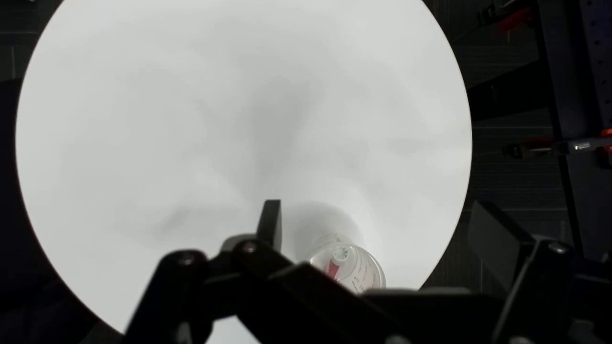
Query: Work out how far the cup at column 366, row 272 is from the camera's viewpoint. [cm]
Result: approx. 39.9 centimeters
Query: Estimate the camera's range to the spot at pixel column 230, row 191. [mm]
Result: approx. 466 millimeters
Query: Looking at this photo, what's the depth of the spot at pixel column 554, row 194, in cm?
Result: approx. 120.7 centimeters
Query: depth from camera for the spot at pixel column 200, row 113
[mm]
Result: approx. 459 millimeters
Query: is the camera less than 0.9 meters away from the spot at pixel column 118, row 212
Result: yes
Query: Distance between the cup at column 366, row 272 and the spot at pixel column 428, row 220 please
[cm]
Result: approx. 13.3 centimeters
